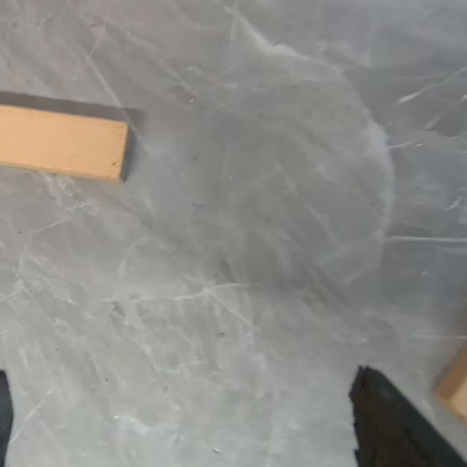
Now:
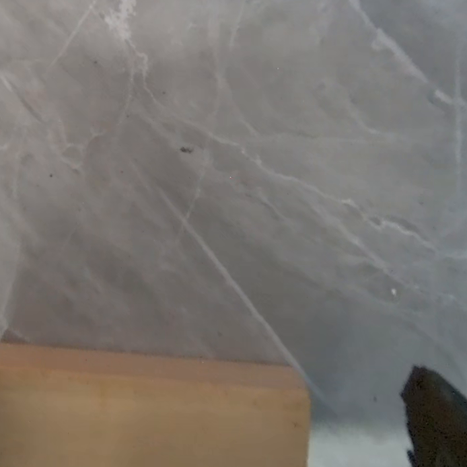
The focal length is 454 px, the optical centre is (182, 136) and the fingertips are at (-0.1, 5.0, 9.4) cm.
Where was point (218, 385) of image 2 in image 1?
[85, 115]
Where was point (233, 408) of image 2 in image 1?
[89, 126]
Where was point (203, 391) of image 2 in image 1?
[77, 116]
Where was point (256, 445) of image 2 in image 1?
[99, 143]
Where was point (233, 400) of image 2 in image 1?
[90, 123]
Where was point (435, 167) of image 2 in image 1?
[220, 42]
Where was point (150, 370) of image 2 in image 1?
[56, 113]
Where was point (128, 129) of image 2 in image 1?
[66, 14]
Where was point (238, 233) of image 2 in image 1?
[114, 66]
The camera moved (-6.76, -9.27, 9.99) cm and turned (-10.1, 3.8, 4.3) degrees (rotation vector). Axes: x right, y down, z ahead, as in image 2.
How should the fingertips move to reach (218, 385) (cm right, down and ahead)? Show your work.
Match in image 1: (85, 115)
Lens distortion: small
Without the rotation = (85, 115) rotated by (10.1, -3.8, -4.3) degrees = (46, 41)
Disparity in y = 41 - 385 = -344 px
Pixels from centre = 41 - 136 = -95 px
Depth = (focal length · move down - pixels from centre · move ahead) / disparity = (454 · (-9.27) - (-95) · 9.99) / (-344) = (-4208.58 - (-949.05)) / (-344) = -3259.53 / (-344) = 9.5 cm
Right of the camera ≈ 0.8 cm
Down from the camera ≈ 4.9 cm
Offset = (right, down, depth) - fingertips = (0.8, 4.9, 9.5) - (-0.1, 5.0, 9.4) = (0.9, -0.1, 0.1) cm
Between the fingers? yes
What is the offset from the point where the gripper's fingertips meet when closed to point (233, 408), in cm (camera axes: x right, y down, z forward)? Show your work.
Match in image 1: (89, 126)
Lens distortion: small
Without the rotation = (89, 126) rotated by (10.1, -3.8, -4.3) degrees = (51, 52)
Disparity in y = 52 - 408 = -356 px
Pixels from centre = 52 - 136 = -84 px
Depth = (focal length · move down - pixels from centre · move ahead) / disparity = (454 · (-9.27) - (-84) · 9.99) / (-356) = (-4208.58 - (-839.16)) / (-356) = -3369.42 / (-356) = 9.5 cm
Right of the camera ≈ 1.1 cm
Down from the camera ≈ 5.3 cm
Offset = (right, down, depth) - fingertips = (1.1, 5.3, 9.5) - (-0.1, 5.0, 9.4) = (1.2, 0.3, 0.1) cm
Between the fingers? yes
